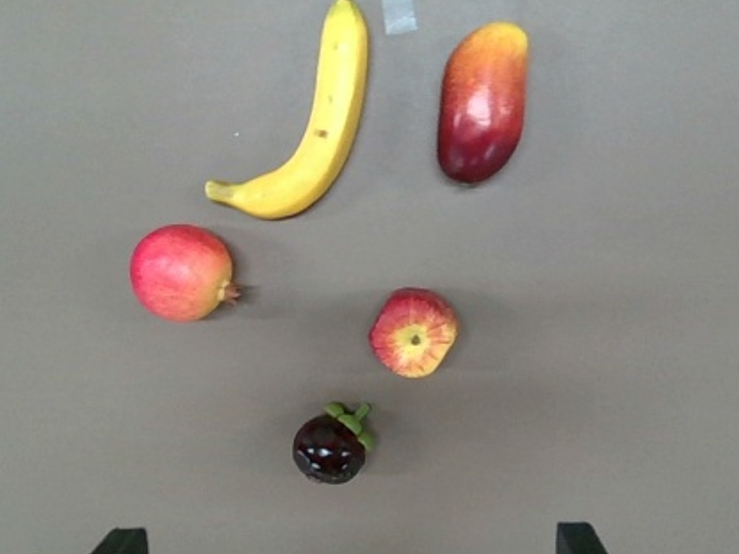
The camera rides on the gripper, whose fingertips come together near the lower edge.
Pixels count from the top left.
1. The banana at (285, 191), relative to the gripper: left side or right side?
left
2. Distance the end effector must still advance to draw even with the banana at (285, 191) in mm? Roughly is fine.
388
3. In the gripper's own coordinates, how far up or down is the banana at (285, 191) from its approach axis in mm? Roughly is fine.
98 up
